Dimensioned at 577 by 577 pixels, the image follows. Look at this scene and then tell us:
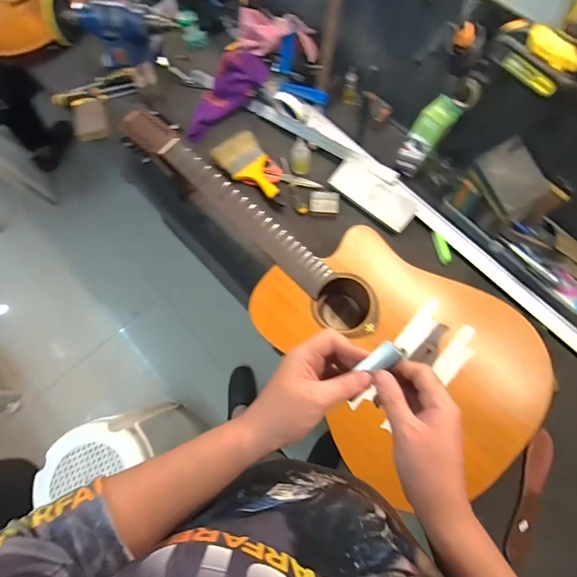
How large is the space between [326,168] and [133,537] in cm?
75.0

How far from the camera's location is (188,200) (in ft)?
2.720

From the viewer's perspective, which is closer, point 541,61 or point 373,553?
point 373,553

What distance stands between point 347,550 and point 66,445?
1029 mm

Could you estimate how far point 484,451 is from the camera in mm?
551

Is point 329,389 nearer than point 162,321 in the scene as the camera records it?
Yes

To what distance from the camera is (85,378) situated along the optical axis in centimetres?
158.8

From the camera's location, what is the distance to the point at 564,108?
50.6 centimetres

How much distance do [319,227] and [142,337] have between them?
1.155 m

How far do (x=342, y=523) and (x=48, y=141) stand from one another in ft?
6.862

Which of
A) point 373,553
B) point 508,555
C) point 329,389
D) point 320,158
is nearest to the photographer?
point 373,553

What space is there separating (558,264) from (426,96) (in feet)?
1.395

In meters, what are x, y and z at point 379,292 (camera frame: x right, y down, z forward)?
(0.179, 0.008, 0.696)

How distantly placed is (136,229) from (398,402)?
1.510 m

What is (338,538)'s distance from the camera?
0.302 metres

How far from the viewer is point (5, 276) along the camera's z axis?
1.808 m

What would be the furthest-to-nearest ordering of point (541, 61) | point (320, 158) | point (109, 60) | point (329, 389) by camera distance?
1. point (109, 60)
2. point (320, 158)
3. point (541, 61)
4. point (329, 389)

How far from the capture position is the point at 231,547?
9.62 inches

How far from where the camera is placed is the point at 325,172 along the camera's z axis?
0.822 metres

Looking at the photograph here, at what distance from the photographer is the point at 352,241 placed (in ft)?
2.217

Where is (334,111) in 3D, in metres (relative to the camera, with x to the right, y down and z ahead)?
(0.121, -0.470, 0.938)

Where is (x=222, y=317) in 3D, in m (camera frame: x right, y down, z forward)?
(-0.304, 0.135, 1.632)
